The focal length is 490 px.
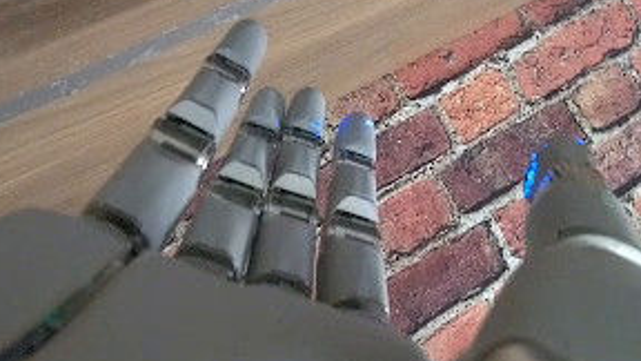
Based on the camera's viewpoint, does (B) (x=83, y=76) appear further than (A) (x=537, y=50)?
No

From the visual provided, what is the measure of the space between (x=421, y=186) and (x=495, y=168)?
9.0 centimetres

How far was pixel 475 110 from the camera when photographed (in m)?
0.577

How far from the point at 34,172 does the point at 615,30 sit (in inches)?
25.77

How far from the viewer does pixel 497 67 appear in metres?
0.590

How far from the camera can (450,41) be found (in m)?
0.579

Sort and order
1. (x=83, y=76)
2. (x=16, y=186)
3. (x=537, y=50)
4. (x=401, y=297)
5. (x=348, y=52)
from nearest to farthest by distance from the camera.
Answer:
(x=83, y=76) → (x=16, y=186) → (x=348, y=52) → (x=401, y=297) → (x=537, y=50)

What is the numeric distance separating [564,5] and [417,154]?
271mm

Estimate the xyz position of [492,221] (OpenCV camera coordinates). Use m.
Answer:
(0.195, 0.043, 0.555)

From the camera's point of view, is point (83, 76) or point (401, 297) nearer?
point (83, 76)

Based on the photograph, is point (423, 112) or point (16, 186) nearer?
point (16, 186)

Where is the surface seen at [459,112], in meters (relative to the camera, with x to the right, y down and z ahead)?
(0.163, -0.074, 0.574)

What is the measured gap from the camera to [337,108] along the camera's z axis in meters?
0.558

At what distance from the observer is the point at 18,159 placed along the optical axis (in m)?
0.299

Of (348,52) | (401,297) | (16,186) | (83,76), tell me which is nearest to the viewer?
(83,76)

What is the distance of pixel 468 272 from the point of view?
0.543 m

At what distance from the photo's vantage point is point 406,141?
56.2 cm

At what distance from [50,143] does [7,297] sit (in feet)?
0.889

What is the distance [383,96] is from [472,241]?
0.181m

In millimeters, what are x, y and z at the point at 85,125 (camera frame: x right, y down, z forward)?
(-144, -31, 307)

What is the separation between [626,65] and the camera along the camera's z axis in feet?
1.996

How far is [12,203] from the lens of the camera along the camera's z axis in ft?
1.155

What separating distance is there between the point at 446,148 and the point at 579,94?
183 millimetres
